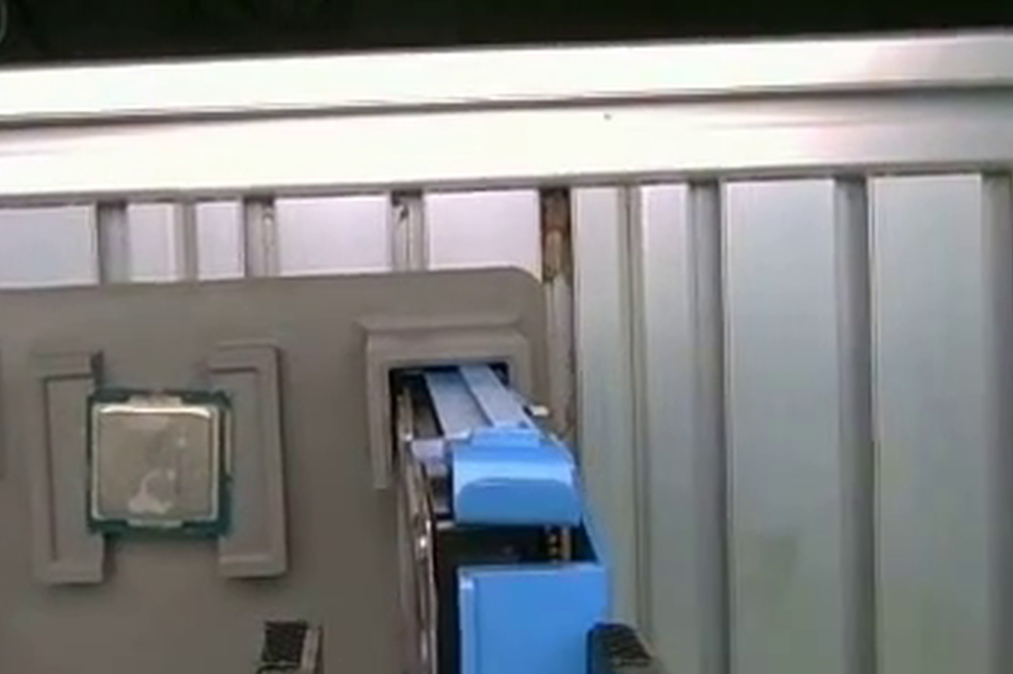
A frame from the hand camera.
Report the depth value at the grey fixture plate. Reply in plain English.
Looks like 30.5 centimeters.
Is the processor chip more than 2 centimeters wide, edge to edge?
yes
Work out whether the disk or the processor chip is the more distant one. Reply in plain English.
The processor chip, it's more distant.
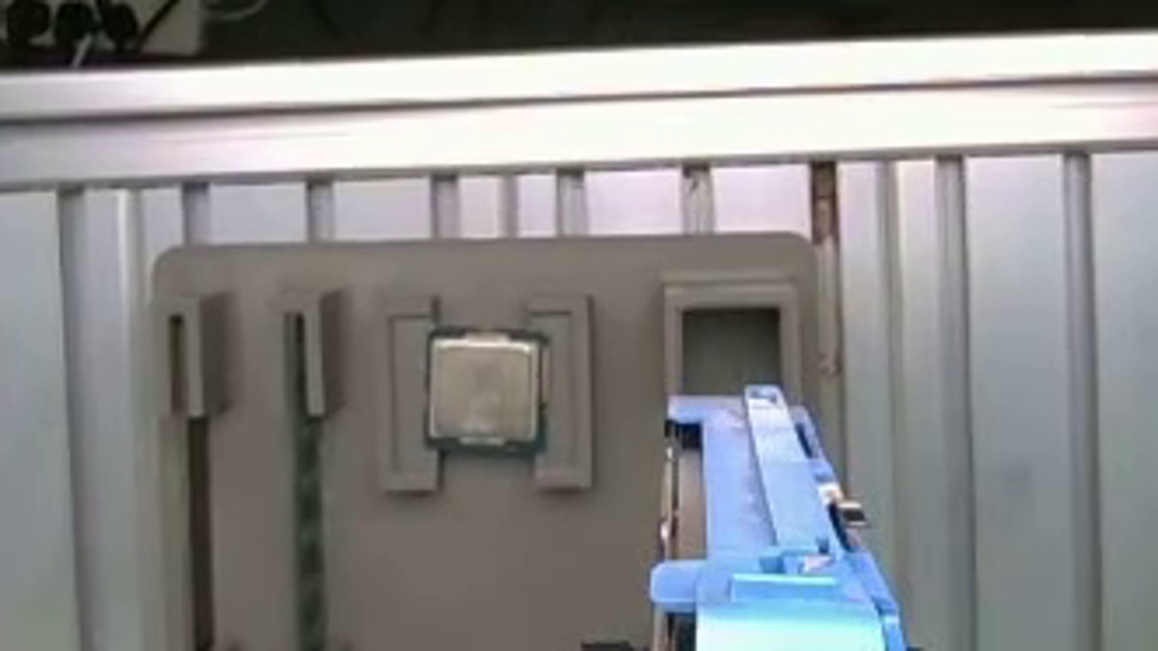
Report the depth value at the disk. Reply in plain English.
Looks like 16.3 centimeters.
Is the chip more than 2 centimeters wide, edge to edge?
yes
